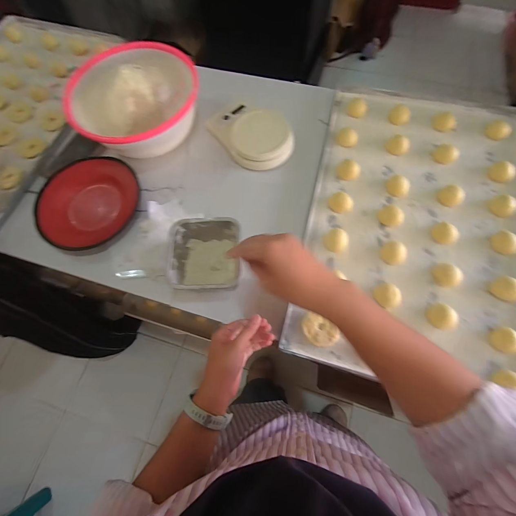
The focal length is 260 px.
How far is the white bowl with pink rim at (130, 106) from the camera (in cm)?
56.9
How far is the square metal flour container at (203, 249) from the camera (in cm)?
45.2
